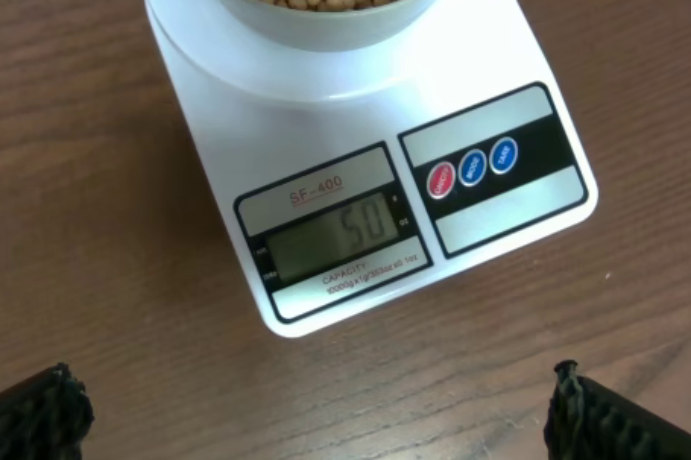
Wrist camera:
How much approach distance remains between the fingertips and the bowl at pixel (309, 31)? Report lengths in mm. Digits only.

113

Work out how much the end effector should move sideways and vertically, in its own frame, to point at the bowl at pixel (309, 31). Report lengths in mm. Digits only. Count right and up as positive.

-4, 59

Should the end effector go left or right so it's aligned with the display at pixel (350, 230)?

right

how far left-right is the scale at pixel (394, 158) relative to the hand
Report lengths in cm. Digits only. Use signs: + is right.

3.1

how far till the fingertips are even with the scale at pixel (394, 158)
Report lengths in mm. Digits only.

128

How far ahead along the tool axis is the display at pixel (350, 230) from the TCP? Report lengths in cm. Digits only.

11.2

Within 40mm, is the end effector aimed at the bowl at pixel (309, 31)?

No

